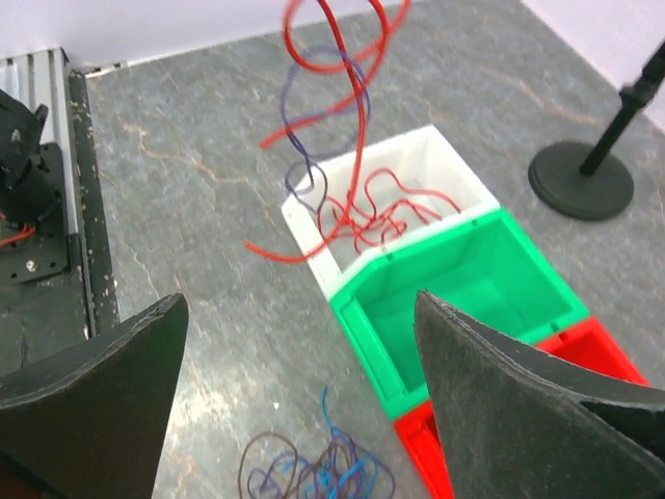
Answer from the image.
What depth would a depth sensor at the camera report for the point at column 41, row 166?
Roughly 52.3 centimetres
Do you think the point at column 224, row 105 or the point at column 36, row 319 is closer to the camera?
The point at column 36, row 319
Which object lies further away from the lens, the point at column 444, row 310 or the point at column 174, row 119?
The point at column 174, row 119
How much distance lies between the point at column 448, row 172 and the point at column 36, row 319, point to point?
Roughly 44.7 centimetres
